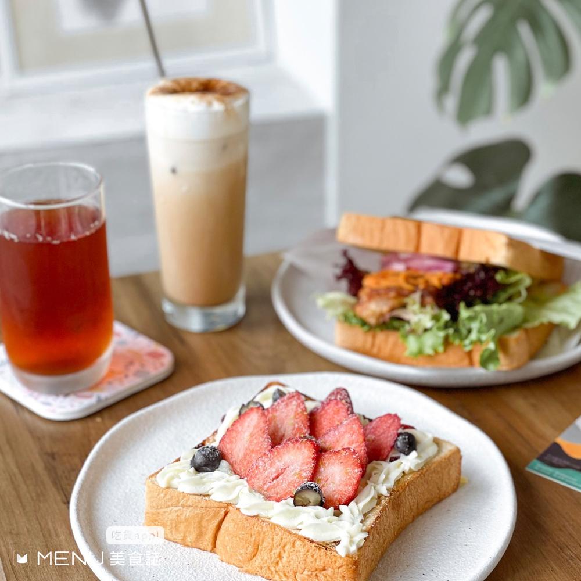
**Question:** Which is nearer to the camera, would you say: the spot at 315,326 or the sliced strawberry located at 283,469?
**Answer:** The sliced strawberry located at 283,469.

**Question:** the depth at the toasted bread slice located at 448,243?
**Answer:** 767 millimeters.

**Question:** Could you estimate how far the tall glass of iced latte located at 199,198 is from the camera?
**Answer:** 756 millimeters.

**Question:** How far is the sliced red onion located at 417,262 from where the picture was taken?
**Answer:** 795 millimeters.

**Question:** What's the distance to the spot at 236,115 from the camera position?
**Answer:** 740 millimeters.

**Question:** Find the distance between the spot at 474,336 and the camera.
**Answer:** 725 millimeters.

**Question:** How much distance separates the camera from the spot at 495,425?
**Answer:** 700 millimeters.

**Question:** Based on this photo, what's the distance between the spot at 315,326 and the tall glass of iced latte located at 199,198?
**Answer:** 110 millimeters.

